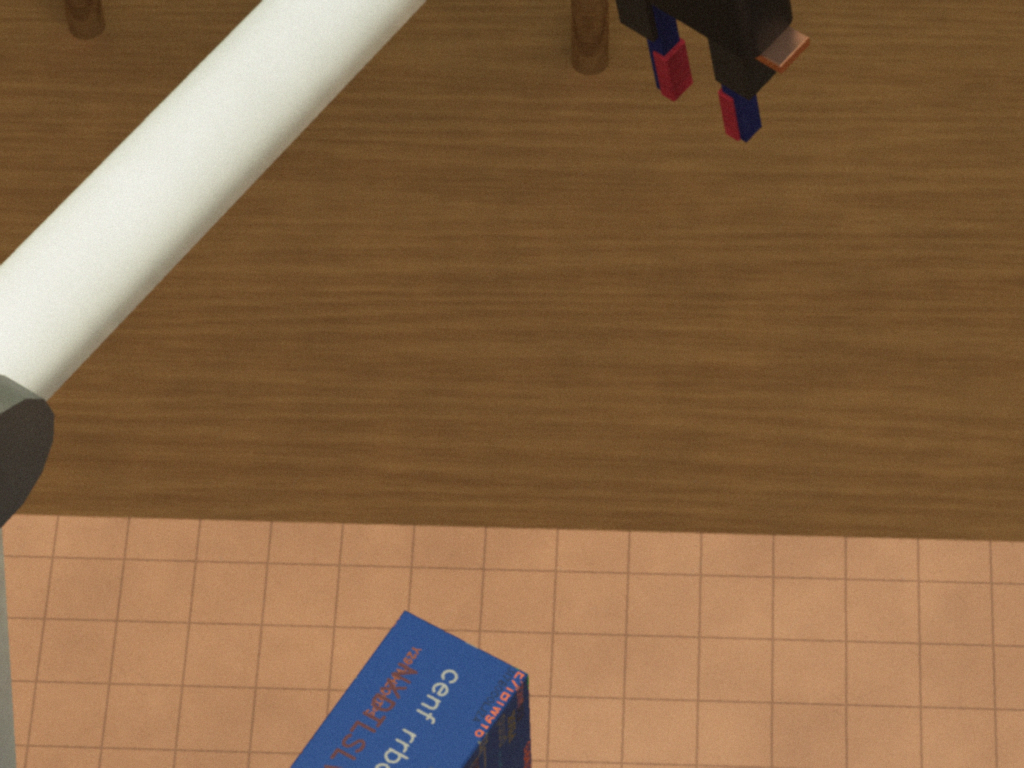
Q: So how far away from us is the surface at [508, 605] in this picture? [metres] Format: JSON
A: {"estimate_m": 1.72}
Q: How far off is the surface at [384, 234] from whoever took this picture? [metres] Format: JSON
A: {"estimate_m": 2.83}
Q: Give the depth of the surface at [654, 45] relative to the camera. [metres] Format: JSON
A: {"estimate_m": 1.75}
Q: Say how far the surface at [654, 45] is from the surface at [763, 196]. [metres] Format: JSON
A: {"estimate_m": 1.10}
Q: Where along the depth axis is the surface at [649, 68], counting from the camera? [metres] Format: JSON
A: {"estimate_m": 2.91}
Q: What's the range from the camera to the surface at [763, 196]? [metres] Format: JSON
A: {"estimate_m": 2.84}
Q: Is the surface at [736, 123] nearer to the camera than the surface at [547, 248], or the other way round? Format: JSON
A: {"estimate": "surface at [736, 123]"}
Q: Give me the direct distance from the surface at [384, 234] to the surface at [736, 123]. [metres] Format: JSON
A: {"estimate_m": 1.10}
